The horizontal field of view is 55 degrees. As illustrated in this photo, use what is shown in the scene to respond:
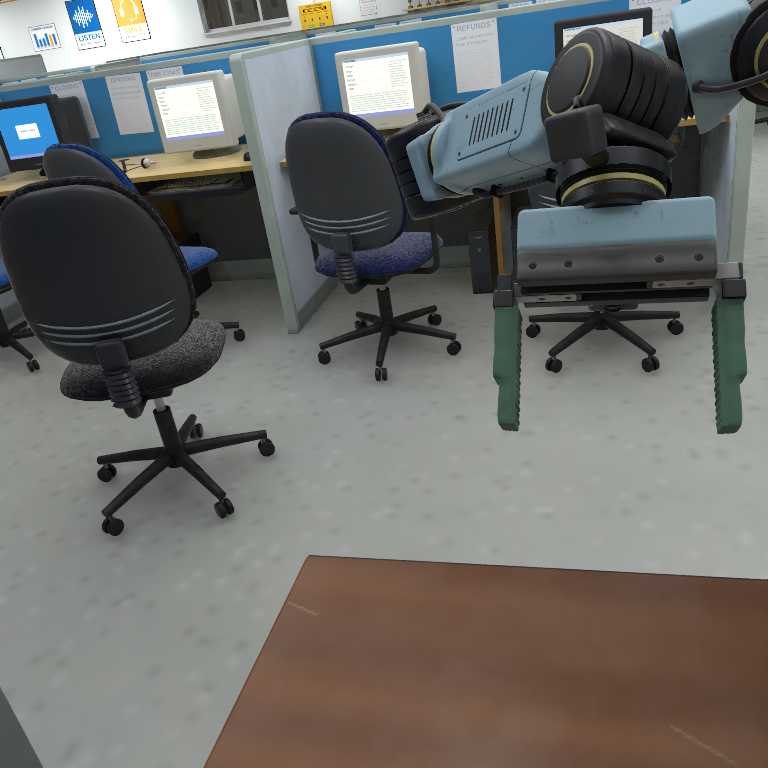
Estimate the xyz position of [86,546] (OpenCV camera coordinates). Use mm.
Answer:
(-873, 477, 2165)

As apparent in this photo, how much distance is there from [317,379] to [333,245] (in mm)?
571

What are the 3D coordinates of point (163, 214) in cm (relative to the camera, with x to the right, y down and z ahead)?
(-120.8, -92.9, 404.1)

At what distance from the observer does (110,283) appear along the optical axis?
1834mm

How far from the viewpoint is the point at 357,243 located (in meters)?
2.668

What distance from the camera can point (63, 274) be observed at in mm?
1804

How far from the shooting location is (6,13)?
14568 millimetres

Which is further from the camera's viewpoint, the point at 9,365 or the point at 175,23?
the point at 175,23

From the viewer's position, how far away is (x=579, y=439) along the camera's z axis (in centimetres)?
229.8

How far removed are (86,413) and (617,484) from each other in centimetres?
207.4

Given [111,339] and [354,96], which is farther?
[354,96]

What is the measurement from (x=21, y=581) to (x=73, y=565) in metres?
0.141

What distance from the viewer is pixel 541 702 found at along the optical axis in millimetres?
483

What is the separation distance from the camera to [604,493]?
2.041 m

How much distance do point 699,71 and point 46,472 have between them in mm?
2506

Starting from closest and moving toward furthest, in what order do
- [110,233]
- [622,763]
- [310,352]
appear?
[622,763] → [110,233] → [310,352]

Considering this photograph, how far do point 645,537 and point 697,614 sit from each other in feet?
4.646

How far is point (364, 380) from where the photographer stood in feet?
9.466

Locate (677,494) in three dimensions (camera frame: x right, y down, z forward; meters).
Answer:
(0.793, 0.298, 1.992)

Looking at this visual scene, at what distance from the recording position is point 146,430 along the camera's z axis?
109.07 inches

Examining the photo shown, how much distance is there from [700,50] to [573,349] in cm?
228.6

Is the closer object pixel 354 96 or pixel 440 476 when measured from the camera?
pixel 440 476

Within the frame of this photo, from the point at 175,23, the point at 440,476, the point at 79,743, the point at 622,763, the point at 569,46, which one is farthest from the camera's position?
the point at 175,23
